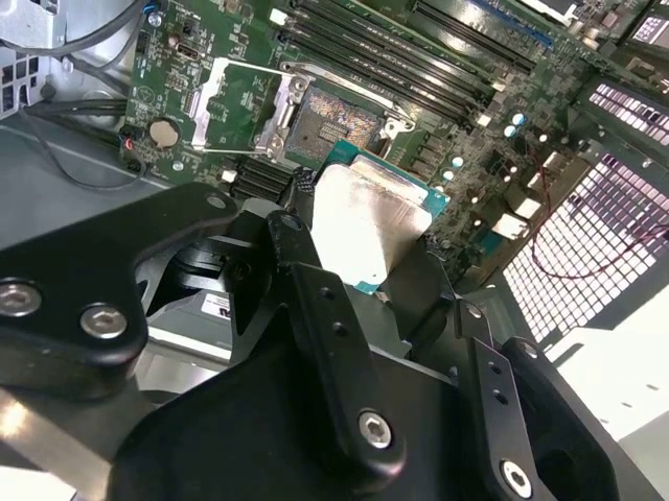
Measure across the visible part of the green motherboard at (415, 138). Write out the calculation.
Actual span ≈ 31.5 cm
Endpoints: (133, 138), (569, 138)
Apparent span = 569 − 133 = 436 px
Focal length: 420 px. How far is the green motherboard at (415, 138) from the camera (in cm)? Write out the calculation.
Depth = focal length × actual span / apparent span = 420 × 31.5 / 436 = 30.3 cm
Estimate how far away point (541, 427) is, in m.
0.10
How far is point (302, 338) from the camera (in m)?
0.08
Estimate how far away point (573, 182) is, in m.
0.29
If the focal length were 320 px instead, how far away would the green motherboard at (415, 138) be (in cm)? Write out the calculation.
Depth = focal length × actual span / apparent span = 320 × 31.5 / 436 = 23.1 cm
